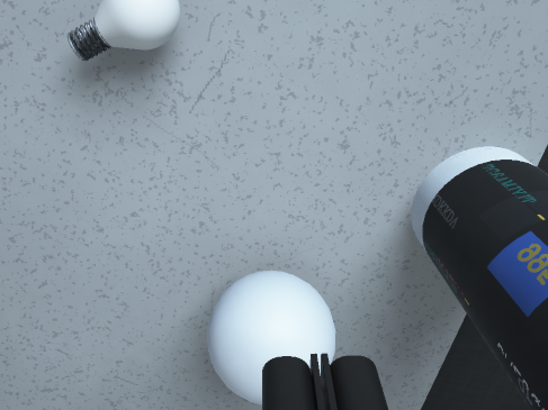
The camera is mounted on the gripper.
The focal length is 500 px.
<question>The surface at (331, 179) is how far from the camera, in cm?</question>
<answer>22.7 cm</answer>
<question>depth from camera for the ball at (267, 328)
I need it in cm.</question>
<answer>20.2 cm</answer>
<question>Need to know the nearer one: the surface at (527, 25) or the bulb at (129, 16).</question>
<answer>The bulb at (129, 16)</answer>
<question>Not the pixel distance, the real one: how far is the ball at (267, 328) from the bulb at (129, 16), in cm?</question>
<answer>12.6 cm</answer>
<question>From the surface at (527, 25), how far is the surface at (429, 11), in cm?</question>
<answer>4.1 cm</answer>
